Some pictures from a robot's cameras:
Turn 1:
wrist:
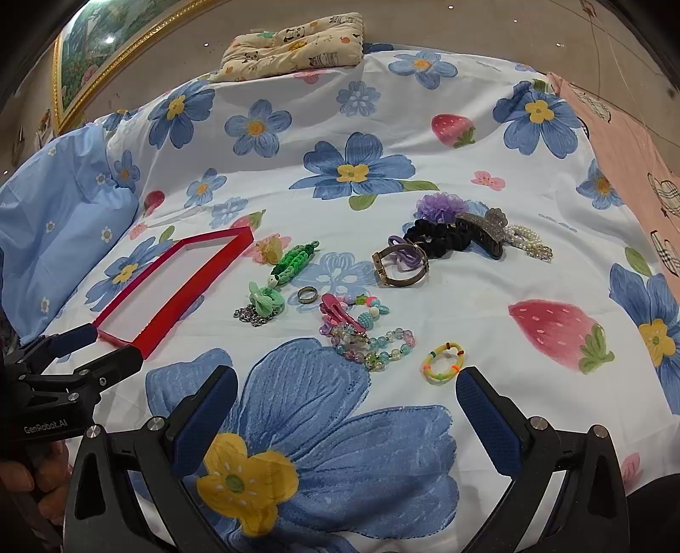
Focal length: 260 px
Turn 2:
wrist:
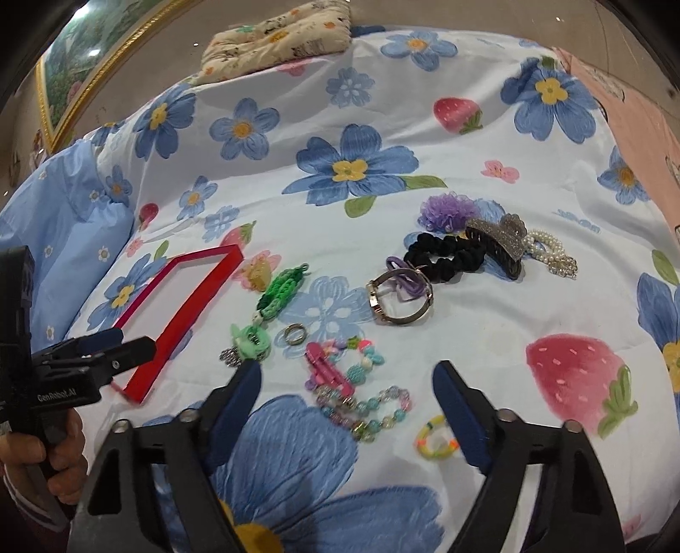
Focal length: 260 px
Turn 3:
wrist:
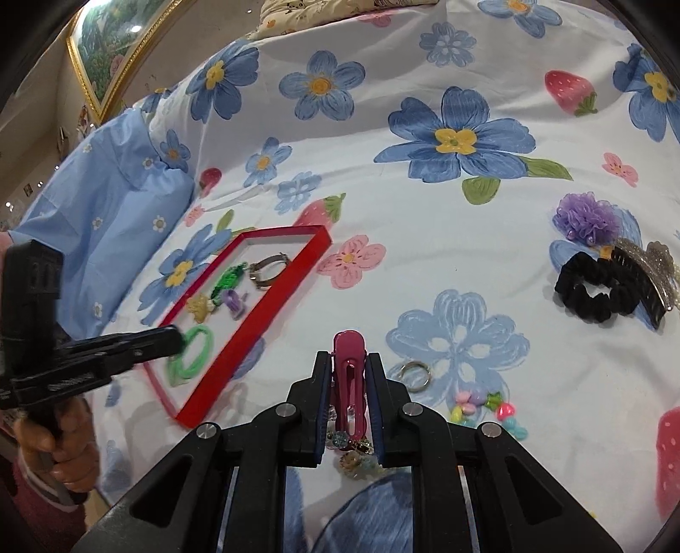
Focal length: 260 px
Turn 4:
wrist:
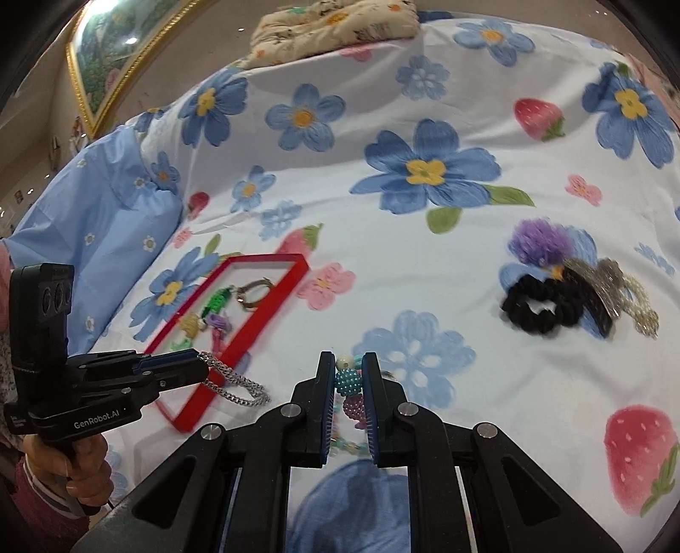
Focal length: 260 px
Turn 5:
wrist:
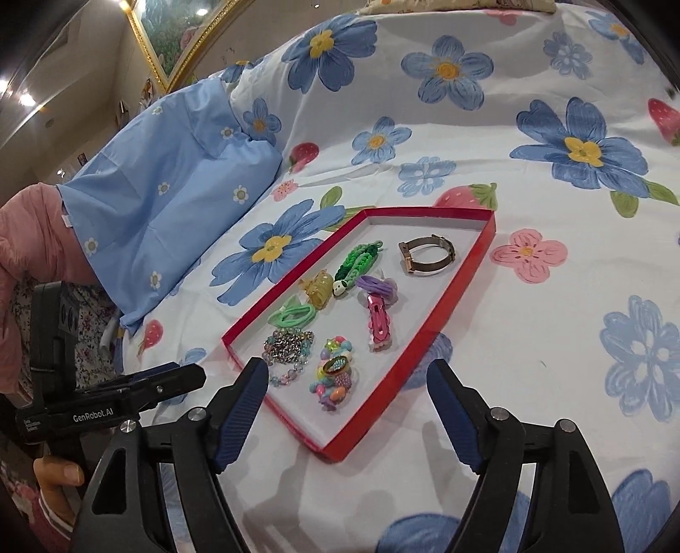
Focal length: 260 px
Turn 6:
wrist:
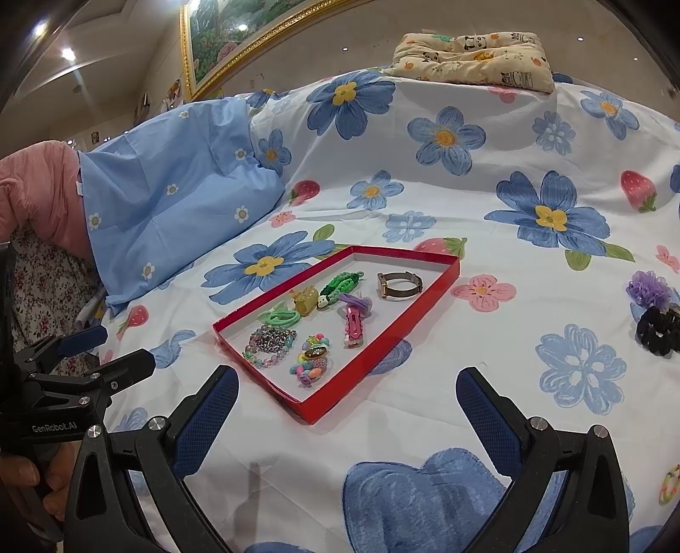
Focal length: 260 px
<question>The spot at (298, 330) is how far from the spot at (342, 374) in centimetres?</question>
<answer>My estimate is 13.3 cm.</answer>
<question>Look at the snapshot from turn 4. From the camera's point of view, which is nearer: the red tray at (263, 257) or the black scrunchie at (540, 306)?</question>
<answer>Pretty sure it's the black scrunchie.</answer>
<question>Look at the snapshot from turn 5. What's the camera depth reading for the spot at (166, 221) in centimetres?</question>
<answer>It's 54.5 cm away.</answer>
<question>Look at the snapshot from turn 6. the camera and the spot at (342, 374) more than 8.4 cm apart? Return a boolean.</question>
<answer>true</answer>
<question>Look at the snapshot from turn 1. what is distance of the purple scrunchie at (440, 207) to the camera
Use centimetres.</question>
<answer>The purple scrunchie at (440, 207) sits about 35.8 cm away.</answer>
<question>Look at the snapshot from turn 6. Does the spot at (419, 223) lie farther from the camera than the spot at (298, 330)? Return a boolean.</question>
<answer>true</answer>
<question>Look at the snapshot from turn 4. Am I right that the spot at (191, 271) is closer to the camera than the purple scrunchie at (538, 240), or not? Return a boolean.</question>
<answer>false</answer>
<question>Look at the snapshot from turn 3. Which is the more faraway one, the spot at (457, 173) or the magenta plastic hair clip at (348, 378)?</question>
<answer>The farther one is the spot at (457, 173).</answer>
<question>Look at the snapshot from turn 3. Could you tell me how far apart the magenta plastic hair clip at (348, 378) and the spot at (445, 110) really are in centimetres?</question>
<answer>They're about 49.0 cm apart.</answer>
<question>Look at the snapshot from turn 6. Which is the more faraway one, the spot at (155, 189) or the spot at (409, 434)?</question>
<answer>The spot at (155, 189).</answer>
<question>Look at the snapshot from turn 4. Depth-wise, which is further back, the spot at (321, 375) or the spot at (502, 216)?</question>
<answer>Probably the spot at (502, 216).</answer>
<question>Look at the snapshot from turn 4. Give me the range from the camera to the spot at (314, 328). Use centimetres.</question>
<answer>Roughly 28.9 cm.</answer>
